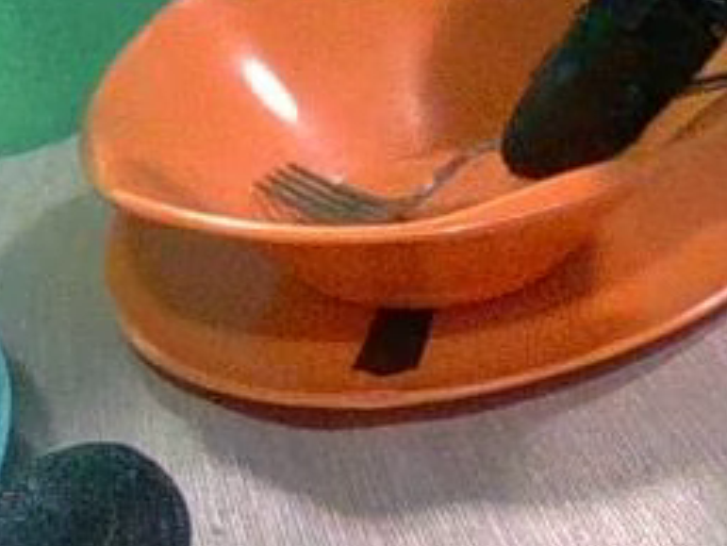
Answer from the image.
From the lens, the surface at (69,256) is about 14.6 inches away.
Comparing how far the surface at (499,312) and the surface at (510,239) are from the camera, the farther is the surface at (499,312).
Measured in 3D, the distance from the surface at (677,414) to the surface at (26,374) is 6.8 inches.
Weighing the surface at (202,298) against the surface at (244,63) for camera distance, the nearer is the surface at (202,298).
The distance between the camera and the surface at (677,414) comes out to 10.3 inches.
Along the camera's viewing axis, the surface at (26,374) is 12.5 inches out.
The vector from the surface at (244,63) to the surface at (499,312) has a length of 4.9 inches.
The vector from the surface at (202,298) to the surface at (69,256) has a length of 3.0 inches.
